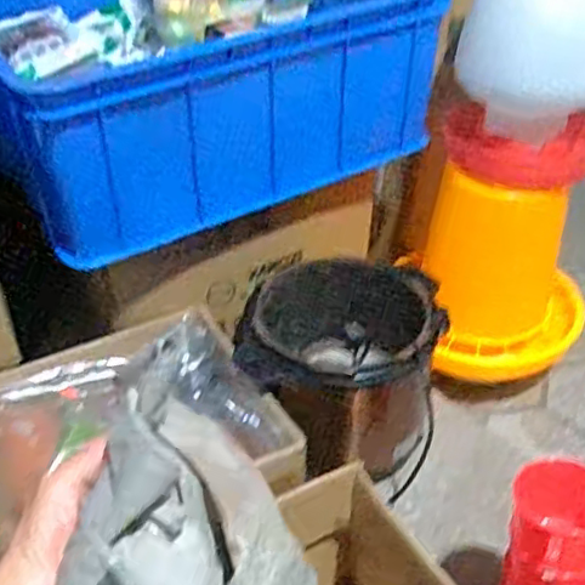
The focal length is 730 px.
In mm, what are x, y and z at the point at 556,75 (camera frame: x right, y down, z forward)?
(359, -293, 1026)

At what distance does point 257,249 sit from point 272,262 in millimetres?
30

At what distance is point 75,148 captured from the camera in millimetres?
799

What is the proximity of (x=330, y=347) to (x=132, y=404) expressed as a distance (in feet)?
2.354

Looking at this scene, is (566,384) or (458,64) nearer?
(458,64)

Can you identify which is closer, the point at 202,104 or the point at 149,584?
the point at 149,584

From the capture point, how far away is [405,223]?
52.76 inches

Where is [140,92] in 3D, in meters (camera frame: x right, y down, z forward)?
(-0.165, -0.215, 0.820)

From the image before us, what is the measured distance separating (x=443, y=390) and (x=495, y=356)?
9.9cm

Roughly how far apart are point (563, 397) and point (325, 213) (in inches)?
20.70

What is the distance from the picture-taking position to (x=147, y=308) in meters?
1.073

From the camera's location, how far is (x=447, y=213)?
113.6cm

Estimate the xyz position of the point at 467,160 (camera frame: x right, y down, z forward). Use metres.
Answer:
(0.261, -0.194, 1.109)

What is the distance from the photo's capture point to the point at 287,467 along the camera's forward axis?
0.882m

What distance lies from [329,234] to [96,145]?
458 millimetres

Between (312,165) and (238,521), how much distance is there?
2.242ft

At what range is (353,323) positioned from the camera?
1144 mm

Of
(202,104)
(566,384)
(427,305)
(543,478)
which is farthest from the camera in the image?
(566,384)

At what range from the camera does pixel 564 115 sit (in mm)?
1045

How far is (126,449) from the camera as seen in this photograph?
0.416 meters

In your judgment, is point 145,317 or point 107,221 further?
point 145,317

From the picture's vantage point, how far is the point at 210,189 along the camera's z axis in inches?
37.41

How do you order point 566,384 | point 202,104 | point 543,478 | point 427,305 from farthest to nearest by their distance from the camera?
1. point 566,384
2. point 427,305
3. point 202,104
4. point 543,478
